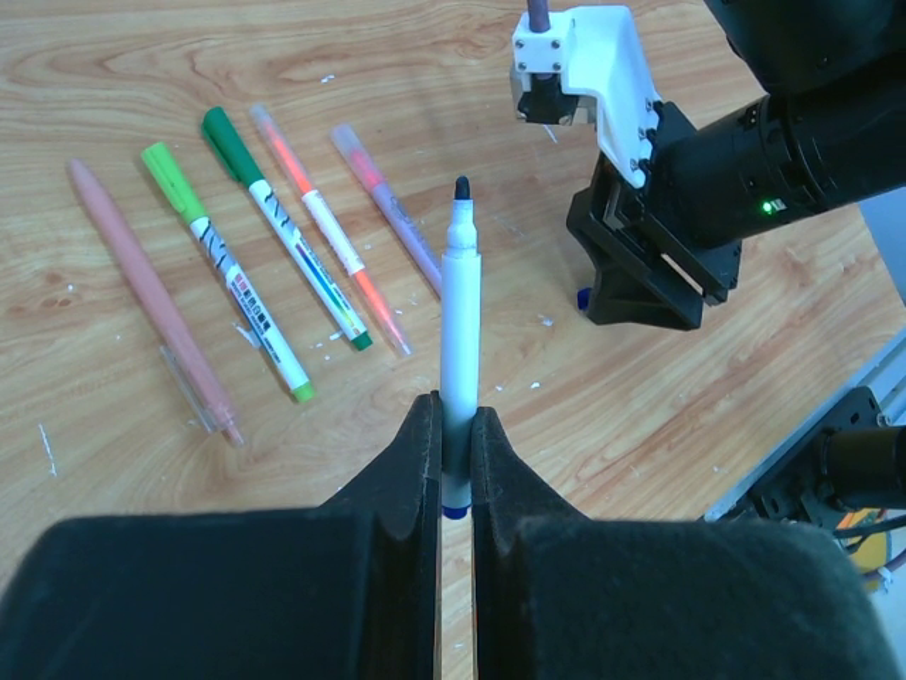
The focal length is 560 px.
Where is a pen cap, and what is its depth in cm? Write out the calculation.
Position in the image: (347, 142)
Opposite edges: (336, 126), (375, 185)
Apparent span = √((375 - 336)² + (185 - 126)²) = 71 px
Physical span ≈ 3.9 cm
Distance from the camera = focal length · physical span / apparent span = 560 · 3.9 / 71 = 30.8 cm
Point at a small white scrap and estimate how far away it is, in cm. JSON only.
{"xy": [43, 431], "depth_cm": 22.3}
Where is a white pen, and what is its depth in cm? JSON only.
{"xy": [460, 262], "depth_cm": 12.2}
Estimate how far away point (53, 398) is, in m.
0.227
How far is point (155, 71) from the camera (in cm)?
27.3
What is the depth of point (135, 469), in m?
0.236
